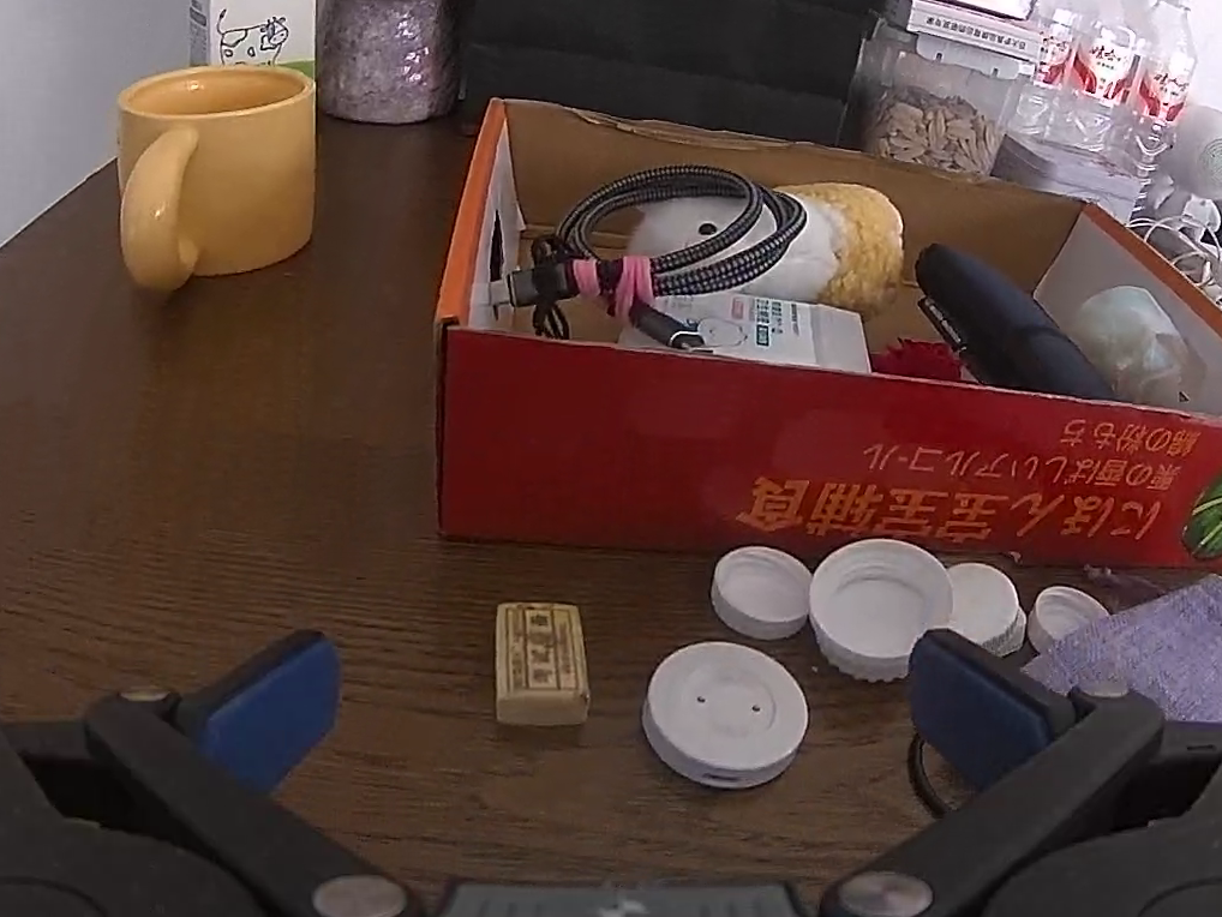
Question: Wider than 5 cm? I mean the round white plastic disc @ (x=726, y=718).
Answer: no

